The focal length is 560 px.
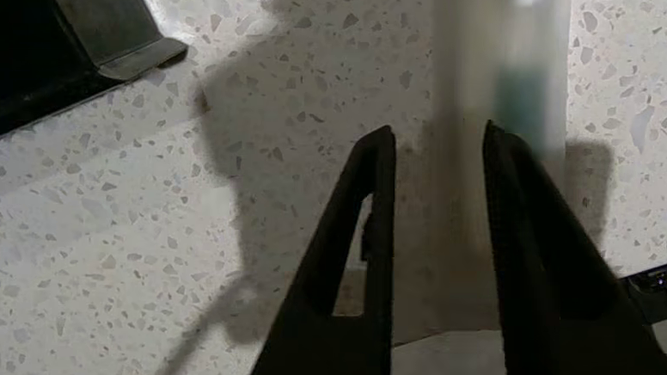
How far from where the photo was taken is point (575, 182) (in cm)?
16.3

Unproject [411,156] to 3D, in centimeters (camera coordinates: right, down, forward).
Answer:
(2.4, -1.0, 16.8)

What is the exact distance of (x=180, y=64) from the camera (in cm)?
17.0

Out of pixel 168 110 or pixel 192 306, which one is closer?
pixel 168 110

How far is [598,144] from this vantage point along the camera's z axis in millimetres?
159

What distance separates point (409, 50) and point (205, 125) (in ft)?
0.22

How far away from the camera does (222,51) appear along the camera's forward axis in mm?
167

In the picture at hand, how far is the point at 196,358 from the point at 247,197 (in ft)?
0.21

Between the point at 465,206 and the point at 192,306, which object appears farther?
the point at 192,306

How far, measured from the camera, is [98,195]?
0.19 metres

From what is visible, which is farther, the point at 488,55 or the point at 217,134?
the point at 217,134

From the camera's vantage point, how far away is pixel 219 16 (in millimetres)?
164

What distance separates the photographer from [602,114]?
156 millimetres

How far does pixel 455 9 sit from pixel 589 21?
1.52 inches

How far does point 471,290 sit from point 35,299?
150 mm

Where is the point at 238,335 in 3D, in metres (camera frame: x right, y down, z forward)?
(-0.032, 0.051, 0.200)

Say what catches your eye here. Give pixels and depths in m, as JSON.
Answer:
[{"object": "counter", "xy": [102, 246], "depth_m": 0.195}]

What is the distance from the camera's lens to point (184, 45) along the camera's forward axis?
0.17 metres
